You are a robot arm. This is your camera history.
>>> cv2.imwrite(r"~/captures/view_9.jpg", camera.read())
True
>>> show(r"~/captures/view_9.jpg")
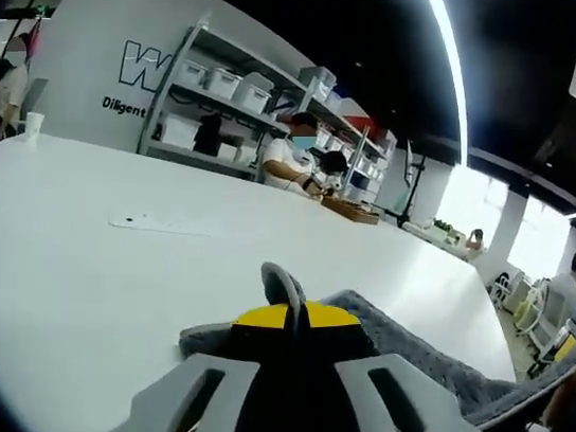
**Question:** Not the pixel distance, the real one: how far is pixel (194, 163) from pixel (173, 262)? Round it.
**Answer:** 2.6 meters.

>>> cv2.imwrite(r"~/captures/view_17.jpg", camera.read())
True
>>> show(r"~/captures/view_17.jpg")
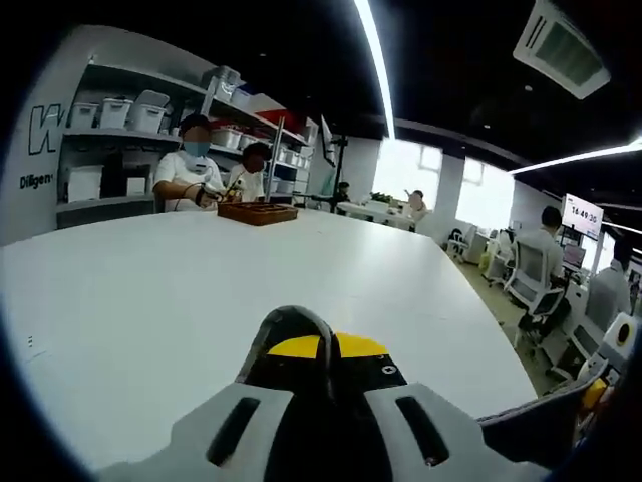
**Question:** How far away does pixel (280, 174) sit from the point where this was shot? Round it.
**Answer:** 4.2 meters.

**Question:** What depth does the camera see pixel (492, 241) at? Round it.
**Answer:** 3.3 meters.

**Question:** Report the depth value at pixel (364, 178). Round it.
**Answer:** 5.6 meters.

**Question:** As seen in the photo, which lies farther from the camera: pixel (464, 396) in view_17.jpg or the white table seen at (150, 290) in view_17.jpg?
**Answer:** The white table seen at (150, 290) in view_17.jpg.

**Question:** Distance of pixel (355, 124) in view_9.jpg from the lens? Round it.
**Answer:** 4.3 meters.

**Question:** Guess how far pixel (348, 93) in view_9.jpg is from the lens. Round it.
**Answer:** 3.7 meters.

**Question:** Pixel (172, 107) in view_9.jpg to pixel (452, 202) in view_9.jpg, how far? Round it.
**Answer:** 6.2 meters.

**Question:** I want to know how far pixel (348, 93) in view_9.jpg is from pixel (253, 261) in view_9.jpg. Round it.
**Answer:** 4.3 meters.

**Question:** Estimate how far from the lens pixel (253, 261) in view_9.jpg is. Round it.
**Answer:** 0.3 meters.

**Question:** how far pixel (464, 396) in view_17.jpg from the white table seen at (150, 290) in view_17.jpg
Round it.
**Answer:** 0.5 meters.

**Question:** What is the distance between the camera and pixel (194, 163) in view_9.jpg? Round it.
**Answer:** 2.5 meters.

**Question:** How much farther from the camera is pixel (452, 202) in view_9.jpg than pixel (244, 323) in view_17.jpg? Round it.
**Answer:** 4.4 meters.

